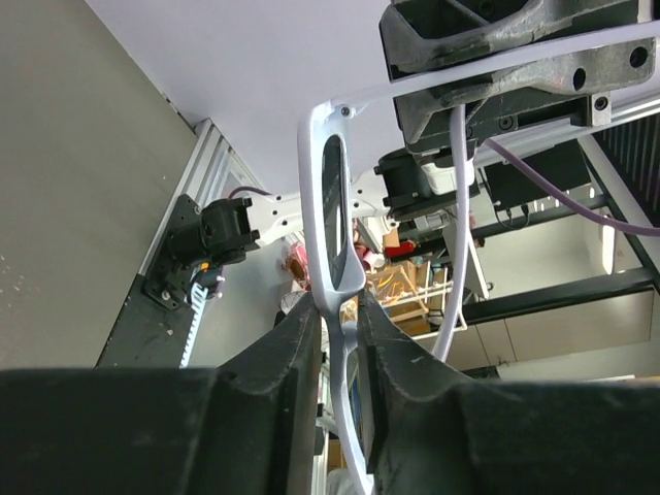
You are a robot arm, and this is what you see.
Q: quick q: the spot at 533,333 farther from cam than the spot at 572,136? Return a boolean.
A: True
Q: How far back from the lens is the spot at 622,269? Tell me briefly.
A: Somewhere near 4085 mm.
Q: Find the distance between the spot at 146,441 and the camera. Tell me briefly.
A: The depth is 31 mm.
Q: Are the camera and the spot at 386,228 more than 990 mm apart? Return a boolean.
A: True
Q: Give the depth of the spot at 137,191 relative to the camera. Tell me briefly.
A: About 590 mm from the camera.
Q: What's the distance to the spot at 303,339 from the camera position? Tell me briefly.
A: 98 mm.
